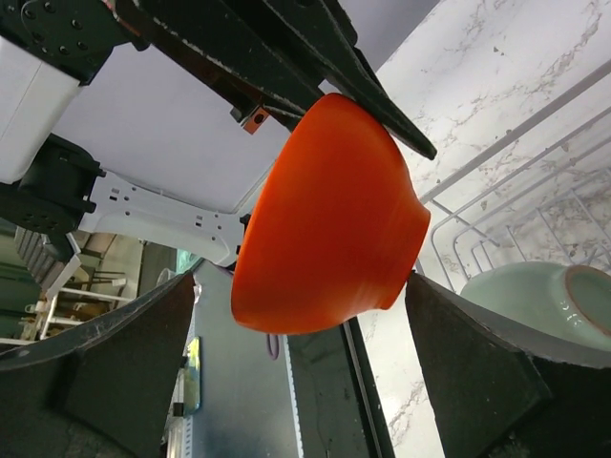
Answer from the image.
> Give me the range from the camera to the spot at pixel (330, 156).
It's about 0.126 m away.
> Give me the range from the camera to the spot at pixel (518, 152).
It's about 0.397 m away.
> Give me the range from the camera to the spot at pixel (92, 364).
It's about 0.078 m away.
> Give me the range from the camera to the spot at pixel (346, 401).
It's about 0.478 m away.
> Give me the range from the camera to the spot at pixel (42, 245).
It's about 0.783 m away.
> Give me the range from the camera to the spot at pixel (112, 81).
It's about 0.646 m away.
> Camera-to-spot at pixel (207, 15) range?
0.132 m from the camera.
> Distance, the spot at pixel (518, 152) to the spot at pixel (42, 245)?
About 0.882 m apart.
